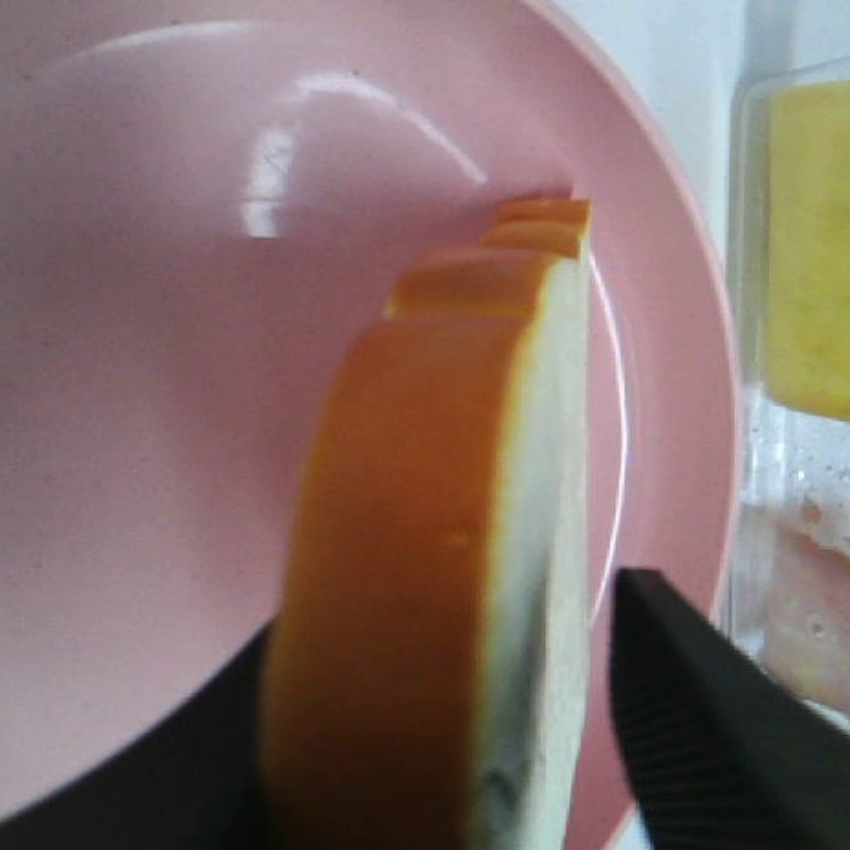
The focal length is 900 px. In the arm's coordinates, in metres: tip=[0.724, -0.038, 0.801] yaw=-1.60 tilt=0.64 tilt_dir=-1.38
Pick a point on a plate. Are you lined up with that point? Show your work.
Plate: pixel (165, 200)
Where the gripper would land if it went straight down: (280, 506)
Gap right in the picture ≈ -0.018 m
Gap up in the picture ≈ 0.056 m
Picture right, in the arm's axes = (cos(yaw), sin(yaw)) = (cos(-1.60), sin(-1.60)) = (-0.029, -1.000)
Picture up, in the arm's axes = (-sin(yaw), cos(yaw)) = (1.000, -0.029)
Move = gap right × picture right + gap up × picture up = -0.018 × (-0.029, -1.000) + 0.056 × (1.000, -0.029) = (0.057, 0.016) m
Target = tip + move = (0.724, -0.038) + (0.057, 0.016) = (0.781, -0.022) m
Distance to move = √(0.057² + 0.016²) = 0.059 m
Lined up (within 0.02 m)? 0.059 ≥ 0.02, so no
